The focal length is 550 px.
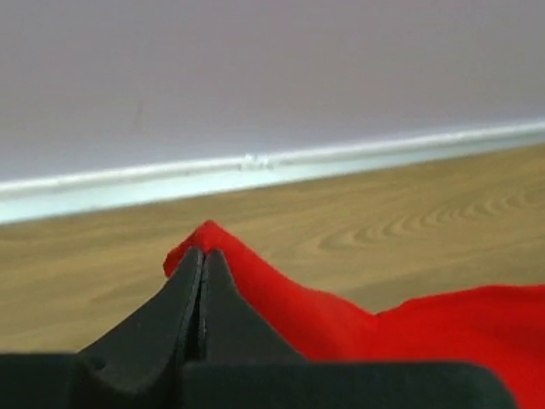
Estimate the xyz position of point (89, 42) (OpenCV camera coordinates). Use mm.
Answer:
(-107, -95, 312)

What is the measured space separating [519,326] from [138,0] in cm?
39.2

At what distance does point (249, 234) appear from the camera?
453mm

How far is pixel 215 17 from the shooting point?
33.1 centimetres

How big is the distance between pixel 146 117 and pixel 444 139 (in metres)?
0.33

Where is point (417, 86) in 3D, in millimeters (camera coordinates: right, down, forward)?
(126, -103, 488)

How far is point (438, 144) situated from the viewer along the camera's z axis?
1.889 ft

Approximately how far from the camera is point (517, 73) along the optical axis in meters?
0.53

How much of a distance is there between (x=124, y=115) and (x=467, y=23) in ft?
0.88

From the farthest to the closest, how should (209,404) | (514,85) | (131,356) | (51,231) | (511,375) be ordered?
(514,85)
(511,375)
(51,231)
(131,356)
(209,404)

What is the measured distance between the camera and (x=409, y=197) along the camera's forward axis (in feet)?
1.72

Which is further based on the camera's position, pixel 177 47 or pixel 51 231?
pixel 51 231

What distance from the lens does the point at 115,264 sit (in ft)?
1.33

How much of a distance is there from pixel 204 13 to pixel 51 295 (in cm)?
22.0

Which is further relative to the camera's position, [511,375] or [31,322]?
[511,375]

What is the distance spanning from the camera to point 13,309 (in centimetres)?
36.5

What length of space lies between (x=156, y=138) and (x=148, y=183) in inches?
1.76

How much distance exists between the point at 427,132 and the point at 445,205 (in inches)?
3.28

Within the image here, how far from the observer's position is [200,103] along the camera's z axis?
401mm

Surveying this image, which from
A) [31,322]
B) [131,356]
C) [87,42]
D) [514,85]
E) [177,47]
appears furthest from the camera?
[514,85]

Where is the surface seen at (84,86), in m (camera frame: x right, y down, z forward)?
(-0.121, -0.076, 0.343)

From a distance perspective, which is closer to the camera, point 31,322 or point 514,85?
point 31,322

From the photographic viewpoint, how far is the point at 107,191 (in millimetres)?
432
